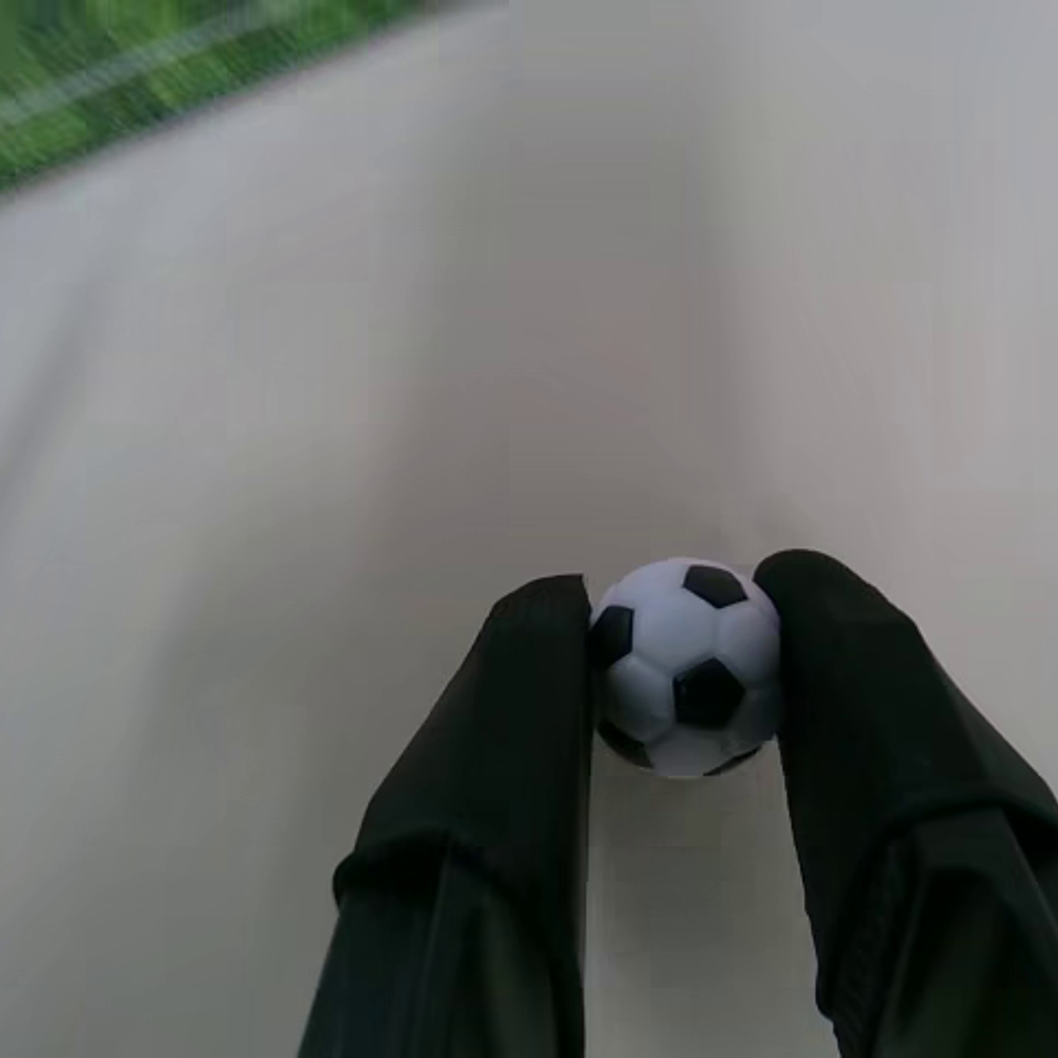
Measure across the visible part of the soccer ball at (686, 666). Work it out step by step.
Real span ≈ 2.2 cm
Opposite edges: (683, 558), (690, 776)
Apparent span = √((690 − 683)² + (776 − 558)²) = 218 px
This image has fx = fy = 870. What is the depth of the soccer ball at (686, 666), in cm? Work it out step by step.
Depth = focal length × real span ÷ apparent span = 870 × 2.2 ÷ 218 = 8.8 cm
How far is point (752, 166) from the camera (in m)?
0.147
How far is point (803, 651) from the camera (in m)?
0.081
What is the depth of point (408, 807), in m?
0.063
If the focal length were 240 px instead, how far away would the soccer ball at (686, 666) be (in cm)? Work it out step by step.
Depth = focal length × real span ÷ apparent span = 240 × 2.2 ÷ 218 = 2.4 cm
